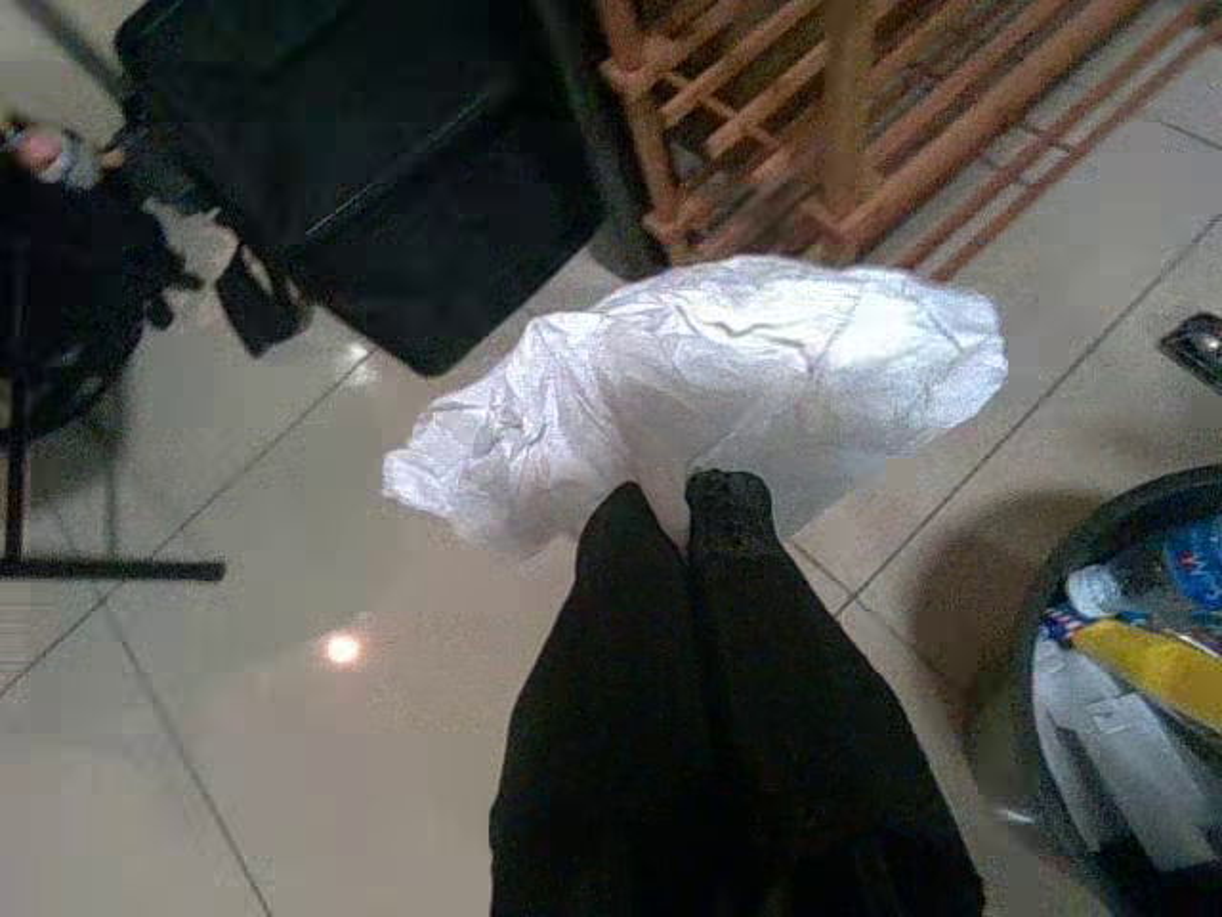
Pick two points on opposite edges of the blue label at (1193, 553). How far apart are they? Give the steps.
True span ~ 4.0 cm
Opposite edges: (1193, 526), (1193, 600)
Span in pixels = 600 - 526 = 74 px
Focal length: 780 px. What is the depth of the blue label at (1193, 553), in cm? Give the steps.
Distance = focal length * true span / span in pixels = 780 * 4.0 / 74 = 42.2 cm
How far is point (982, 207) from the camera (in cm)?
74.2
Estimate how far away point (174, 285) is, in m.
0.962
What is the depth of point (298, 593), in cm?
79.0
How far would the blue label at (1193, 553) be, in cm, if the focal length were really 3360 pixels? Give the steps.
Distance = focal length * true span / span in pixels = 3360 * 4.0 / 74 = 181.6 cm
